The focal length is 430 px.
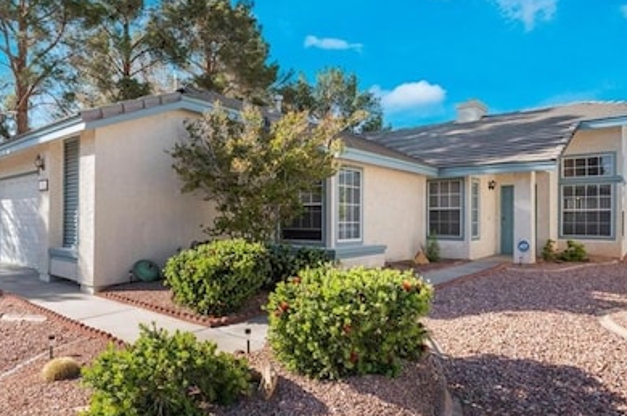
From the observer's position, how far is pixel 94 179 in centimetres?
764

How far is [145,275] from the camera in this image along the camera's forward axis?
8.22 metres

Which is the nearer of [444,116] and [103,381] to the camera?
[103,381]

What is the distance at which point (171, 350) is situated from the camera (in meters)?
3.35

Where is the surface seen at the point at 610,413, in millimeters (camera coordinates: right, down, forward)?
(2607, 1822, 3999)

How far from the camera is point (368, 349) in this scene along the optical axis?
156 inches

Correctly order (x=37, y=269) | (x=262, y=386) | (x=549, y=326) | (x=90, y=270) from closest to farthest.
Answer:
1. (x=262, y=386)
2. (x=549, y=326)
3. (x=90, y=270)
4. (x=37, y=269)

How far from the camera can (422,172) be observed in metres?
12.9

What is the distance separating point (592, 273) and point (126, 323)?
10844 millimetres

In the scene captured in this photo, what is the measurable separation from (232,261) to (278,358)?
2685 millimetres

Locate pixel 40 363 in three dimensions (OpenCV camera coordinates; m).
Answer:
(-3.06, 1.75, 4.63)

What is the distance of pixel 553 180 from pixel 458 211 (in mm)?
3842

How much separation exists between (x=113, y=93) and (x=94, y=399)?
17.8 metres

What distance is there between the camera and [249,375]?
12.5 feet

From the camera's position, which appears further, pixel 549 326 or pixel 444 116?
pixel 444 116

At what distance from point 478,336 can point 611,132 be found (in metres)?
12.9

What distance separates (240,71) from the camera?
66.8 ft

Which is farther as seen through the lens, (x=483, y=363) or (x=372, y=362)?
(x=483, y=363)

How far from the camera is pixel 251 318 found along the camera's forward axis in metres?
6.55

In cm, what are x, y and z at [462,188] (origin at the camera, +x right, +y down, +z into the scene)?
(447, -59, 1340)

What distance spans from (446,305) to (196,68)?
1747cm

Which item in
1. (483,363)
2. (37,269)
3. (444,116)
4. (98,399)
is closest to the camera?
(98,399)

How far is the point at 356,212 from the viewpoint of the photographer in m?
10.9
